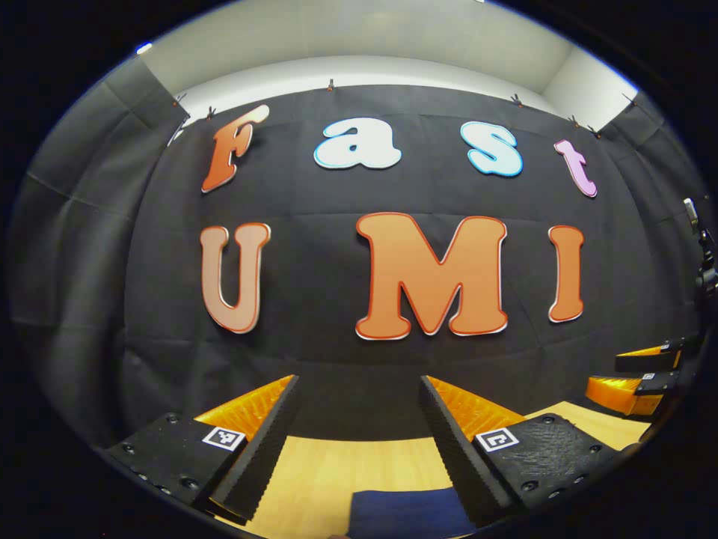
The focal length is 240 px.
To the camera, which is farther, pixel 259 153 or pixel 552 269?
pixel 259 153

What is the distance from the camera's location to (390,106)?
0.602 meters

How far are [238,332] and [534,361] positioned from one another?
2.688 ft

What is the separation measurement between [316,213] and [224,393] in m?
0.674

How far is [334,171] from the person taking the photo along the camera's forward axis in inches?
23.00

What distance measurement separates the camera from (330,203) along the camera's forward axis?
0.577m

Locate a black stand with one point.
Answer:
(704, 254)

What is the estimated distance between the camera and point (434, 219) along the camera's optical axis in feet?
1.784

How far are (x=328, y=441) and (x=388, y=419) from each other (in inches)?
9.05

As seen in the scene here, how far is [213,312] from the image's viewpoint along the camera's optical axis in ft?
1.898

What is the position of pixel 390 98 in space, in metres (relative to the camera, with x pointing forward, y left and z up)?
(0.604, -0.103, 0.653)

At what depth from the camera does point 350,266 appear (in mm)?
558

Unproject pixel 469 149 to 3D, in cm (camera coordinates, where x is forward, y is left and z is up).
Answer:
(53.9, -30.5, 38.3)

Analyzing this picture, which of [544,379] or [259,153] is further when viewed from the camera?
[259,153]

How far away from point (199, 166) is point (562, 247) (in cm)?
114.2

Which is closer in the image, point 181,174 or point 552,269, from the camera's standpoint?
point 552,269

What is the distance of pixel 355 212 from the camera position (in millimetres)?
566

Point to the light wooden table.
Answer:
(332, 468)

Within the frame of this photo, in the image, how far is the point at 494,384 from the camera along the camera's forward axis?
0.517 meters
